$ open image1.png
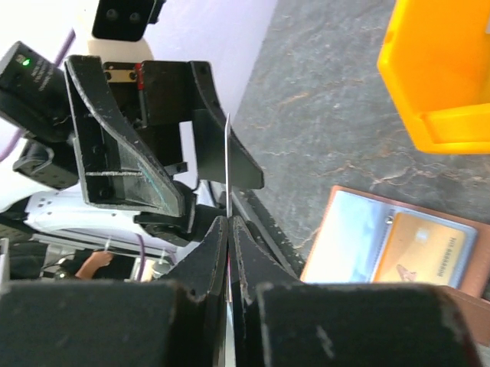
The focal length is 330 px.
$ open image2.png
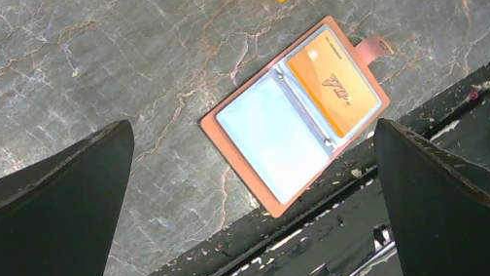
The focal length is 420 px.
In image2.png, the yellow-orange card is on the right.
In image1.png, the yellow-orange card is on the right.
